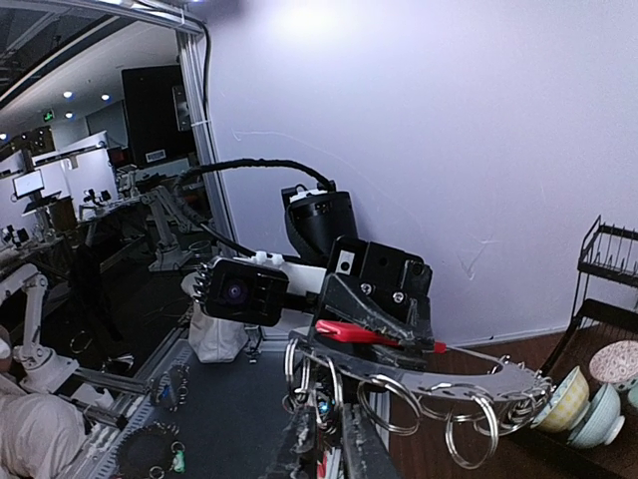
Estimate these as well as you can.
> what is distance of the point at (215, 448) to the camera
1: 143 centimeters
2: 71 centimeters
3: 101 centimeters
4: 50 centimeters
4
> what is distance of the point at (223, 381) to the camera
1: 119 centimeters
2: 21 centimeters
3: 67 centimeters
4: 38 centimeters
3
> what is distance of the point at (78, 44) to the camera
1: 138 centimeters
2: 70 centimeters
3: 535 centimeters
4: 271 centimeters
4
